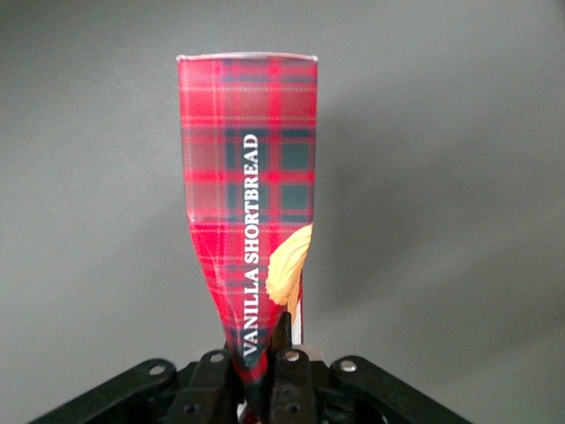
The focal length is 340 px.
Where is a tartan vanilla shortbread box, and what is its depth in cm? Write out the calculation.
Pixel: (248, 103)
Opposite edges: (247, 53), (247, 401)
Size in pixels = 401 − 53 = 348 px
True size ≈ 11.3 cm
Distance = focal length × true size / size in pixels = 340 × 11.3 / 348 = 11.0 cm
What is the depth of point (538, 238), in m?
0.373
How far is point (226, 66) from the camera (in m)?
0.100
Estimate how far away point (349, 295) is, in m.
0.388
